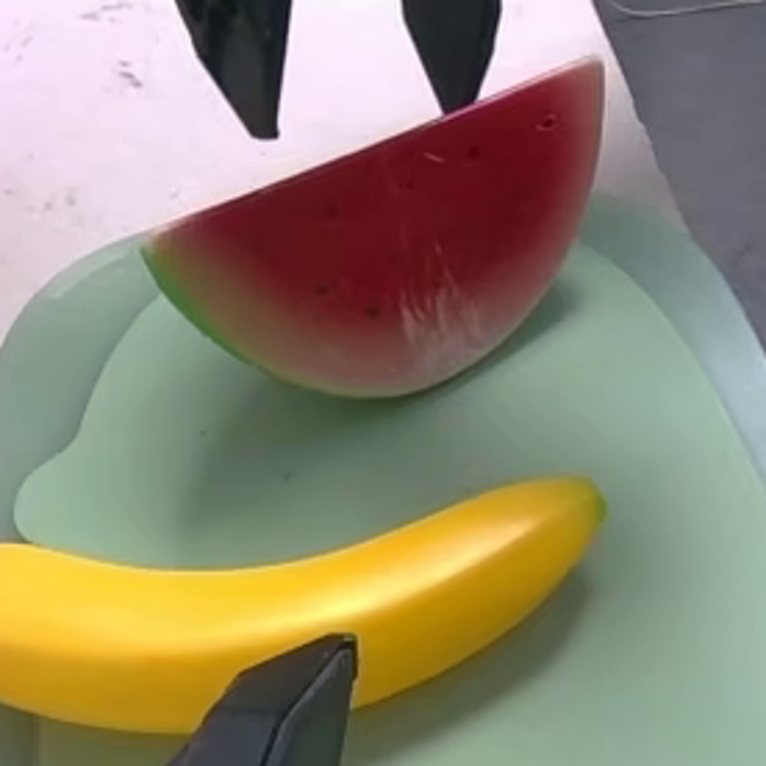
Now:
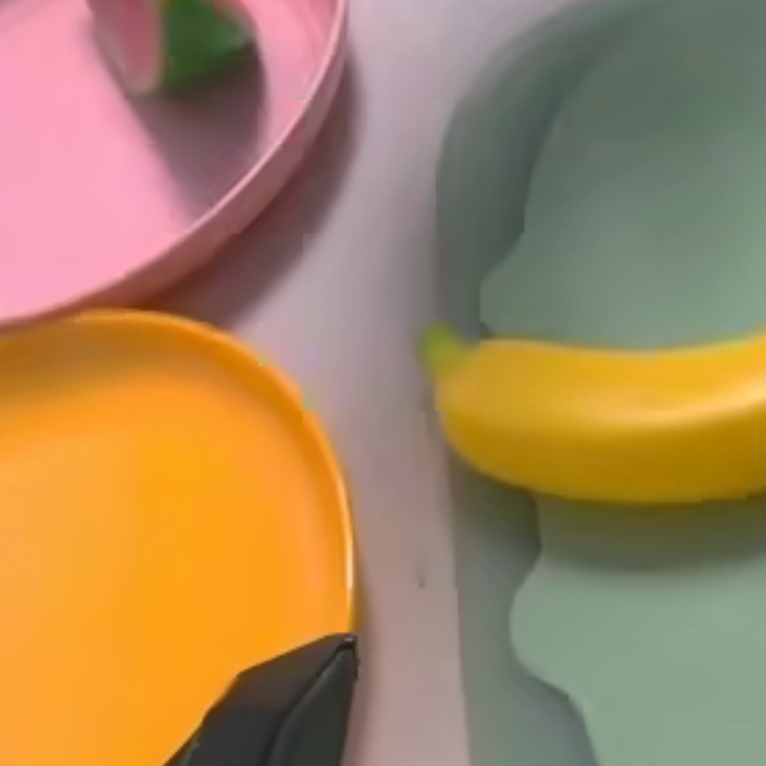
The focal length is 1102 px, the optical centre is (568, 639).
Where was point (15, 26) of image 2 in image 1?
out of view
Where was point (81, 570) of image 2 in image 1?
out of view
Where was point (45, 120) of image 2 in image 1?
out of view
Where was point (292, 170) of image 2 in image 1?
out of view
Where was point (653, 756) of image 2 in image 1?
out of view
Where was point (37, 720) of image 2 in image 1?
out of view
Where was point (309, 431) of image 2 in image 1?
out of view
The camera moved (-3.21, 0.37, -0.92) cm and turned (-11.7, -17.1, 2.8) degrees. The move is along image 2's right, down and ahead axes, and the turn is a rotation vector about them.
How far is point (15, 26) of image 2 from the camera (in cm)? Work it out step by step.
Same point in image 1: out of view, so can't triangulate
Depth ≈ 39.1 cm
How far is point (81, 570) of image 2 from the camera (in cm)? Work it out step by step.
Same point in image 1: out of view, so can't triangulate
Depth ≈ 29.1 cm
